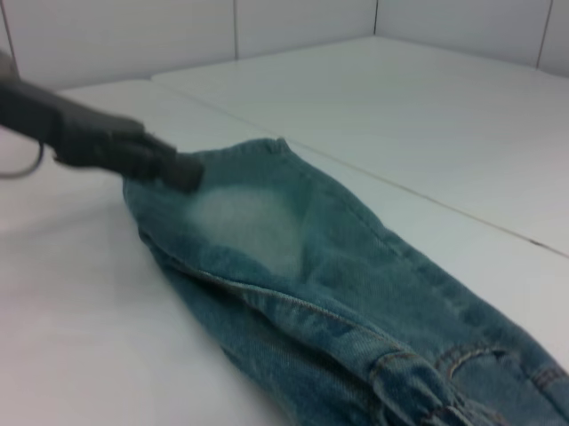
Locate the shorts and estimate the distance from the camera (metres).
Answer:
(338, 303), 0.344 metres

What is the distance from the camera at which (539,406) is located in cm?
29.2

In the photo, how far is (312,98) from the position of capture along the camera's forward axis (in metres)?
0.816

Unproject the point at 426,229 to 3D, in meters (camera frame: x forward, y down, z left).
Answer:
(0.473, 0.013, -0.119)

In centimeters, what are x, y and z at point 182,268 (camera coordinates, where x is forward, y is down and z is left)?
(39.4, 3.9, 7.9)

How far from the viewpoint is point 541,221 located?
19.26 inches

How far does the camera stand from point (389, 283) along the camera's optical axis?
379 mm

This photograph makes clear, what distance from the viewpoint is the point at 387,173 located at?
0.578 metres

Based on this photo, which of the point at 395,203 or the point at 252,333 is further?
the point at 395,203

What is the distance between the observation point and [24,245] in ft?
1.448

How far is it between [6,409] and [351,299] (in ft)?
0.695

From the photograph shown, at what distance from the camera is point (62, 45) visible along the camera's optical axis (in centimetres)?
79.1

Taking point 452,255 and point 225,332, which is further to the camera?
point 452,255

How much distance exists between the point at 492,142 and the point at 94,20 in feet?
1.935

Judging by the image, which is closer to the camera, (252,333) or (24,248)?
(252,333)

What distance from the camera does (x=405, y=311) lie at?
13.95 inches

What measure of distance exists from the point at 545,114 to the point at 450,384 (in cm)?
58.3

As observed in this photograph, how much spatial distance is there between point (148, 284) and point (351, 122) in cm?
41.7
